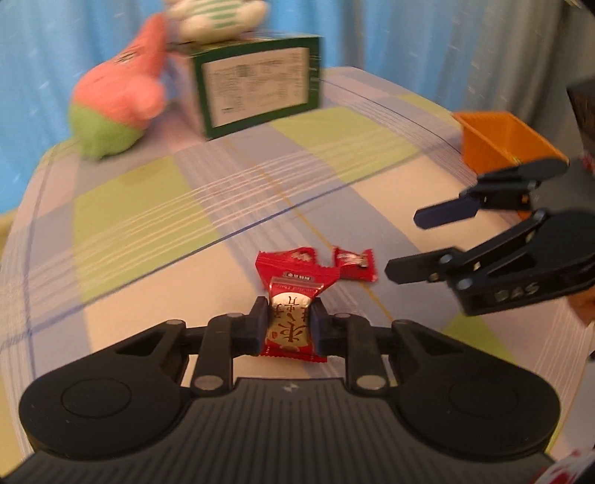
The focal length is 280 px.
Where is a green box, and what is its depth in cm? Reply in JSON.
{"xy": [232, 86], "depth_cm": 32.4}
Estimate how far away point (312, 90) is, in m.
0.395
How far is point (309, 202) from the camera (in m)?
0.276
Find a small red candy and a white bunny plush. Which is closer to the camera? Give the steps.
Small red candy: at (354, 266), depth ≈ 21.0 cm
White bunny plush: at (205, 21), depth ≈ 25.8 cm
Compare the depths: 21.0 < 25.8
Answer: small red candy
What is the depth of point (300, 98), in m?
0.393
